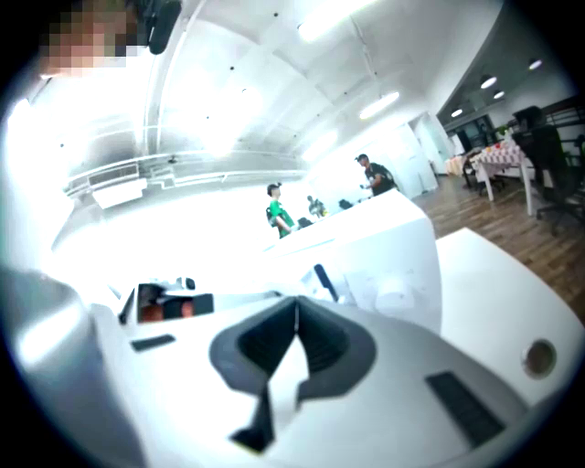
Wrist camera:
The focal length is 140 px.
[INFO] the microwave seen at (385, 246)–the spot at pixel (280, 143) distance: 5.41 m
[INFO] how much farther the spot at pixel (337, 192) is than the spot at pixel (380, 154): 1.42 m
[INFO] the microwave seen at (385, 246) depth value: 0.12 m
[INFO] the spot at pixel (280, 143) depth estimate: 4.51 m
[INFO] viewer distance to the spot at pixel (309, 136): 4.54 m
